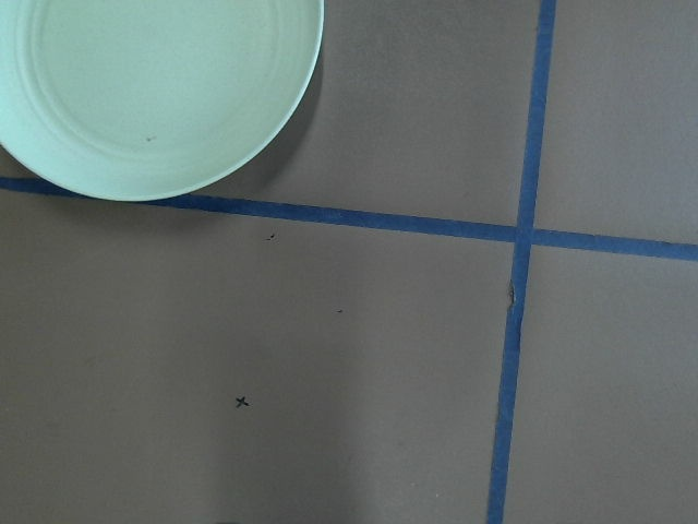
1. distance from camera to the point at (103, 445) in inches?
12.9 inches
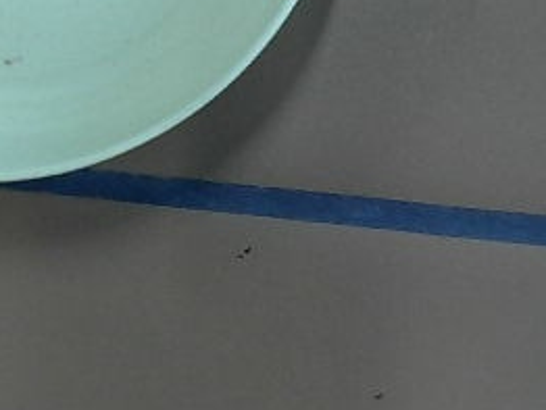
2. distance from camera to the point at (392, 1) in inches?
12.8 inches
